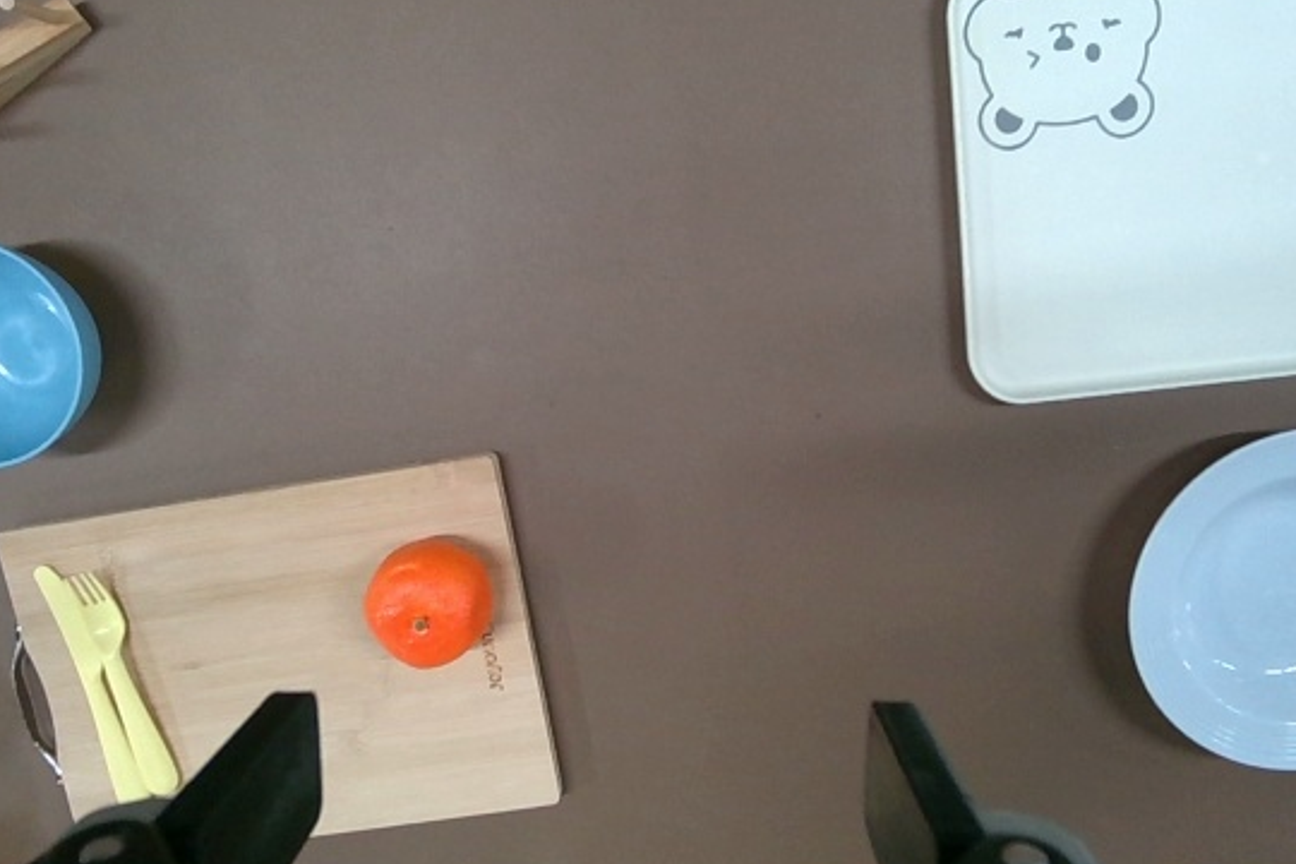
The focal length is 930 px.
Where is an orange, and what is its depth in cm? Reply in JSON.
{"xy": [430, 601], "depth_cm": 53.3}
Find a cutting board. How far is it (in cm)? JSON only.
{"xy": [238, 589], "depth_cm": 59.3}
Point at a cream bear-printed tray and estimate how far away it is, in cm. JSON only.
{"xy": [1186, 104], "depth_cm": 55.0}
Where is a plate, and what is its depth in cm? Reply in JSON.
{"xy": [1273, 594], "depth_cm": 59.1}
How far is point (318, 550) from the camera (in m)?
0.588
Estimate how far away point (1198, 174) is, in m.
0.556
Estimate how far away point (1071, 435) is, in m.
0.586
